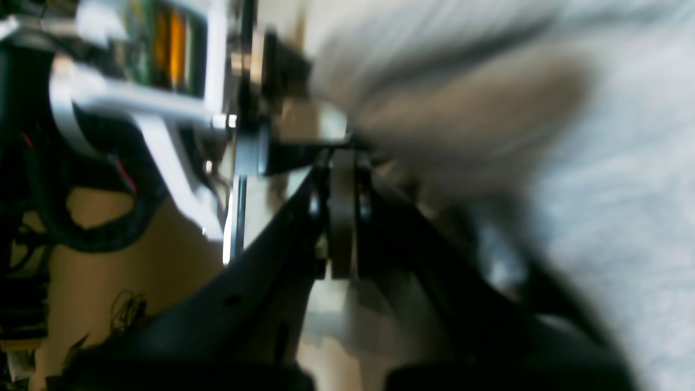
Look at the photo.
The camera is separated from the T-shirt at <596, 190> by 13.0 centimetres.
The camera is separated from the spot at pixel <631, 31> by 13.1 centimetres.
The camera is separated from the spot at pixel <624, 262> by 12.3 centimetres.
